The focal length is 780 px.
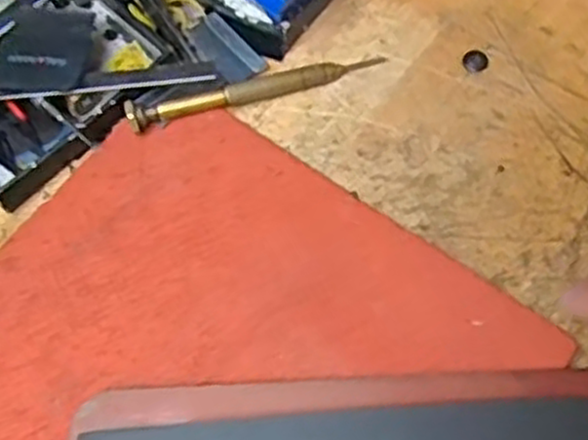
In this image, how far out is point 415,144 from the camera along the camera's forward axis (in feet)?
1.049

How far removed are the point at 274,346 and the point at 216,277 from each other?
3.6 centimetres

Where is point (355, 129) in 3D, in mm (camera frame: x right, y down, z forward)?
(26, -38, 325)

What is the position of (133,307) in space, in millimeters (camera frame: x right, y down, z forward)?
(-61, 33, 301)

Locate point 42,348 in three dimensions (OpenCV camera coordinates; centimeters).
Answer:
(-9.4, 4.8, 29.7)

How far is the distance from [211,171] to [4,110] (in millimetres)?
94

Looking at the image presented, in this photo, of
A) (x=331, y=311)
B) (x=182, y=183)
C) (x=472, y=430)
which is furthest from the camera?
(x=182, y=183)

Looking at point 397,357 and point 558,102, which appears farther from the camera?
point 558,102

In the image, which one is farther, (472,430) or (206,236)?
(206,236)

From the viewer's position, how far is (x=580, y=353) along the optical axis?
10.92 inches

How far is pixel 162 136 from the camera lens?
0.327 meters

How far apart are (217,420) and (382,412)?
0.187ft

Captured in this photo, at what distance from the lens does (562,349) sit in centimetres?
27.2

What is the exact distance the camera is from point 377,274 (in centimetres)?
29.4

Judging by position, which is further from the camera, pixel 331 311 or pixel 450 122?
pixel 450 122

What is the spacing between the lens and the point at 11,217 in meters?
0.327

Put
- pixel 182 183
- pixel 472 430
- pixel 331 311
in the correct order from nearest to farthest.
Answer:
pixel 472 430
pixel 331 311
pixel 182 183

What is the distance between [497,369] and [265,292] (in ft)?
0.295

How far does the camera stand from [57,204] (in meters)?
0.320

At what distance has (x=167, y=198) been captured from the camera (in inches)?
12.48

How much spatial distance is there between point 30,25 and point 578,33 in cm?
23.4

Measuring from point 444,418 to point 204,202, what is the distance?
12.6cm

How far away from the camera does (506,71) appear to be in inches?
12.90
